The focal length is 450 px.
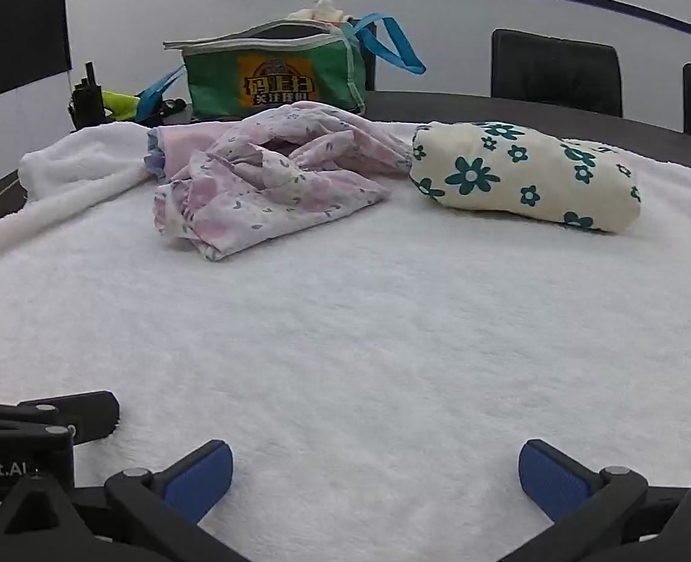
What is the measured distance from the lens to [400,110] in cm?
69.4

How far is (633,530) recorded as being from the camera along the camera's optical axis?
0.07m

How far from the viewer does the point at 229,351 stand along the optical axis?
202mm

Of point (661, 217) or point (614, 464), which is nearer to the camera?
point (614, 464)

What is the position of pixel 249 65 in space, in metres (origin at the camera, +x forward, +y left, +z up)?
(0.605, 0.145, 0.323)

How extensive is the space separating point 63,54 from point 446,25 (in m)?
2.05

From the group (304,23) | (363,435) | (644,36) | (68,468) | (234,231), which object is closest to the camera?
(68,468)

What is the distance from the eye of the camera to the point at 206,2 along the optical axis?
2.15 metres

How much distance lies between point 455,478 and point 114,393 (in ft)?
0.49

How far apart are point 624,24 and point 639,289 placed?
8.167 feet

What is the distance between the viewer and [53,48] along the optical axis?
179.0 cm

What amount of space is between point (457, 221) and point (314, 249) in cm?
10.4

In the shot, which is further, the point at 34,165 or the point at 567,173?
the point at 34,165

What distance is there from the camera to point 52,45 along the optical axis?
177.7 centimetres

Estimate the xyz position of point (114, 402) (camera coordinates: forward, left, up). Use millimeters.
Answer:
(163, 96, -47)

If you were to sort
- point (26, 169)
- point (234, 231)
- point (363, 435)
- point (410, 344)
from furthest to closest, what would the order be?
1. point (26, 169)
2. point (234, 231)
3. point (410, 344)
4. point (363, 435)

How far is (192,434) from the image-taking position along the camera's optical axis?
0.16m

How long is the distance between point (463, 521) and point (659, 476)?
0.08 meters

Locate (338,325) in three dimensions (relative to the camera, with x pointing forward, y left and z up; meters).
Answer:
(0.215, 0.004, -0.021)

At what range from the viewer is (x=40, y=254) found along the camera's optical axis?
318mm

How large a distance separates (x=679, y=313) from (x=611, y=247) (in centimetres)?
8.0

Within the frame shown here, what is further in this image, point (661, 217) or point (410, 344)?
point (661, 217)

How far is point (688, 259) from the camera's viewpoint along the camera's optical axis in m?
0.26
